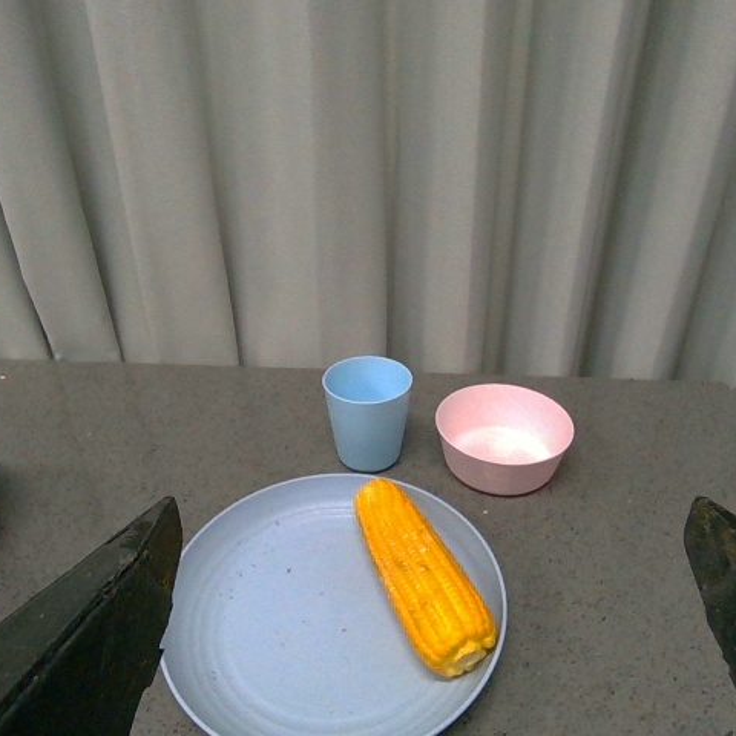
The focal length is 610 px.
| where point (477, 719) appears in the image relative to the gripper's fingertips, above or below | below |
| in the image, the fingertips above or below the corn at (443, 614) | above |
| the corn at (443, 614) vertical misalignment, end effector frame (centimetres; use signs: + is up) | -23.4 |
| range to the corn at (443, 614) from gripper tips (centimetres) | 28.9 |
